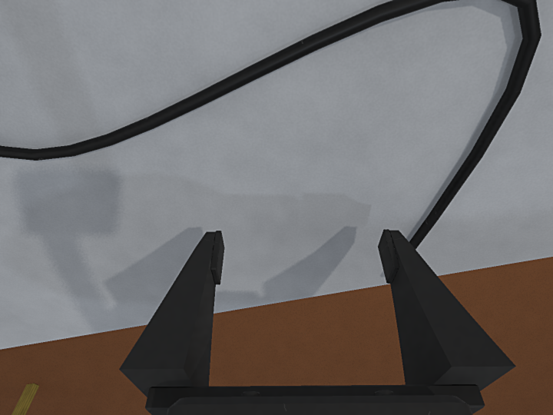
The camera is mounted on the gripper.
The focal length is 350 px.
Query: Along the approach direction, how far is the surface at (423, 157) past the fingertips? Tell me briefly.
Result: The surface at (423, 157): 1.6cm.
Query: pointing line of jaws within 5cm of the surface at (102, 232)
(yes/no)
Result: No.
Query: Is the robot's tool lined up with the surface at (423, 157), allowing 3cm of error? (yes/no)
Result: No.
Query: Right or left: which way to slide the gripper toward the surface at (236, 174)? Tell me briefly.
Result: For the surface at (236, 174), it's left.
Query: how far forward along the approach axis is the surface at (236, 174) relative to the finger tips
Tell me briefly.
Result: Something like 1.8cm.
